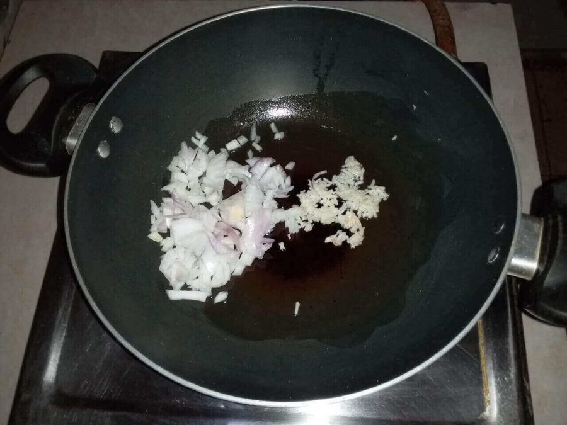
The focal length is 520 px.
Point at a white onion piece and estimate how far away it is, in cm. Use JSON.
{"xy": [186, 295], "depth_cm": 32.9}
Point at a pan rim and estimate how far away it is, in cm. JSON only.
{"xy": [318, 400], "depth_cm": 25.9}
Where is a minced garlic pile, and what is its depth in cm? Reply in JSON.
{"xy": [338, 204], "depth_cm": 35.7}
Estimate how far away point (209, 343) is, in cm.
31.6
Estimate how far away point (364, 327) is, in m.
0.32
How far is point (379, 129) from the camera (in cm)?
37.6
